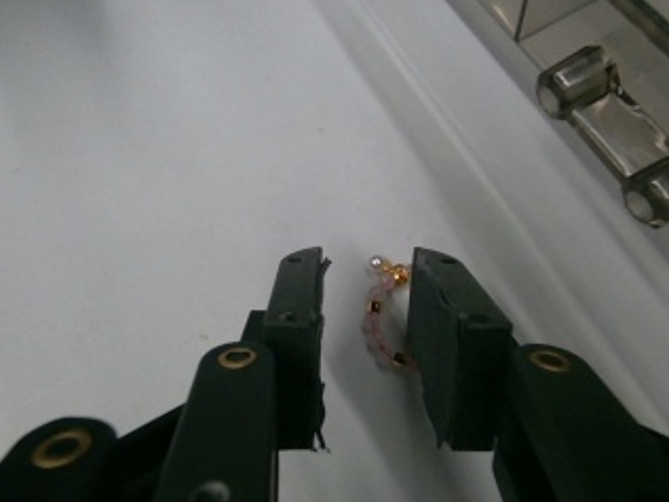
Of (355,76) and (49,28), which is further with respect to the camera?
(49,28)

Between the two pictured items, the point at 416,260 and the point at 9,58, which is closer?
the point at 416,260

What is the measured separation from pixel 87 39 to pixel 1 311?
4.07 inches

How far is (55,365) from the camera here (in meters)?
0.12

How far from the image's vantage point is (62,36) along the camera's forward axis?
0.556 ft

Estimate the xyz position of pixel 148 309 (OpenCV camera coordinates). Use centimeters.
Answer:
(-5.2, 1.6, 12.6)

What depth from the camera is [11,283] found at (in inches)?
5.32

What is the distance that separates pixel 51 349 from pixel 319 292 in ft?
0.30

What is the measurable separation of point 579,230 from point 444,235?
0.111 ft

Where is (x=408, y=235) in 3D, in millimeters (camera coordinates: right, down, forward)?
(20, -4, 124)

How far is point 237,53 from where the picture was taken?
15.5cm

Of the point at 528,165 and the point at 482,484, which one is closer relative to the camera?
the point at 482,484

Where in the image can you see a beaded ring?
(380,315)

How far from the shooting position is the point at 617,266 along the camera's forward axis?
0.11 meters

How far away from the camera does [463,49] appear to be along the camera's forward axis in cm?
14.3

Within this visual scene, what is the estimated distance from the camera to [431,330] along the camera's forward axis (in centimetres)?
8.1

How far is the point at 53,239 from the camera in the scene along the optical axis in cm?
13.9

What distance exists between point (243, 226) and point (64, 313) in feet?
0.19
